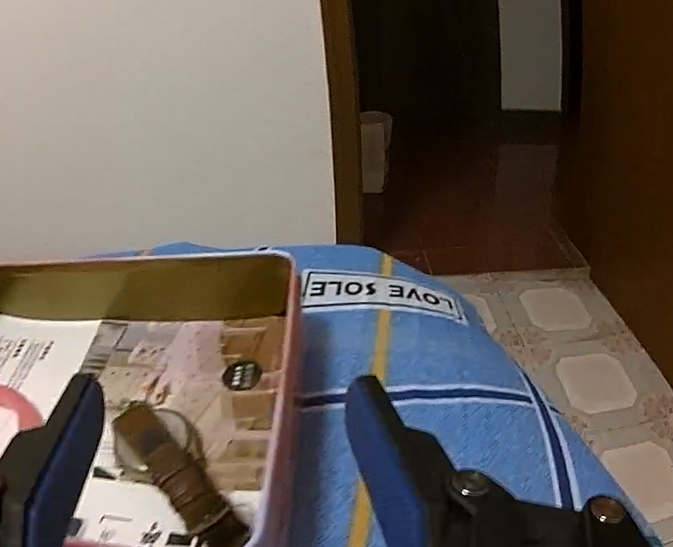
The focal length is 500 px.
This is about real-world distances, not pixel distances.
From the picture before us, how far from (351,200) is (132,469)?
1.15 m

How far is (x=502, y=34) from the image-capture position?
8.182 feet

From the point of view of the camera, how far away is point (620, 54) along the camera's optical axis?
3.515 ft

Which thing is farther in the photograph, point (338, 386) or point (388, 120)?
point (388, 120)

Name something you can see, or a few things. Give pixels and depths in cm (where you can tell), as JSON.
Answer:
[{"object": "tiled floor", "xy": [641, 403]}, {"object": "watch", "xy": [184, 477], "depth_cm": 16.0}]

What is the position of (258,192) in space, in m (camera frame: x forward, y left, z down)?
(1.261, 0.198, -0.207)

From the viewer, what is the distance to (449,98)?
8.755ft

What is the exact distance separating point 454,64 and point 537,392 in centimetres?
270.6

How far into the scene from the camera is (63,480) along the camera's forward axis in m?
0.08

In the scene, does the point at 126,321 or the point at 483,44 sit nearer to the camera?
the point at 126,321

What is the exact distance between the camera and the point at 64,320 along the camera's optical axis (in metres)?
0.25

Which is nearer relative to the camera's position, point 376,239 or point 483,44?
point 376,239

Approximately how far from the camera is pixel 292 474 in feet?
0.58

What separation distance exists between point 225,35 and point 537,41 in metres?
2.21

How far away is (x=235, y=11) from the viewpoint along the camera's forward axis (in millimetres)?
1019

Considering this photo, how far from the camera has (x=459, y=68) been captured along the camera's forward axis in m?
2.59

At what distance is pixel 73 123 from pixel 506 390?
124.8cm

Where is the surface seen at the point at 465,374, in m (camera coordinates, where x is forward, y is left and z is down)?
(0.218, -0.059, 0.045)
